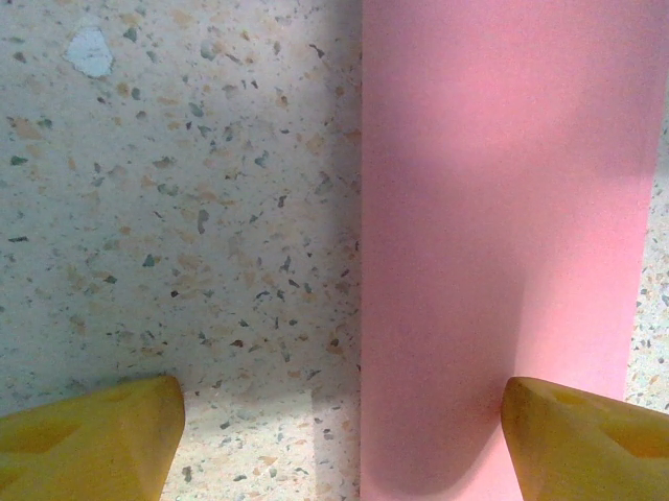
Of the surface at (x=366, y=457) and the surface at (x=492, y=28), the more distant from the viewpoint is the surface at (x=366, y=457).
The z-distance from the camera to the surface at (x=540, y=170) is 3.7 in.
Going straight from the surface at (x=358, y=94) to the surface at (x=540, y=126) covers 1.6 in.
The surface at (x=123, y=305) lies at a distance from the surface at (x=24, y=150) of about 1.4 in.
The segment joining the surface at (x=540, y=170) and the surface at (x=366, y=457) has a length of 3.4 in.
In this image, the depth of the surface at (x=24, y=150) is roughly 3.0 in.
